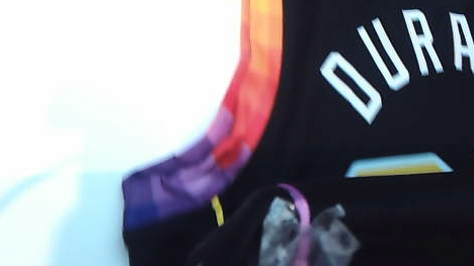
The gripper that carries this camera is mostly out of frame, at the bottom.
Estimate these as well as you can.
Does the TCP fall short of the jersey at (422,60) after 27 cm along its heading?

No

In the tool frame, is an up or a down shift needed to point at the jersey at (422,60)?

Down

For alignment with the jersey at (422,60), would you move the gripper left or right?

right

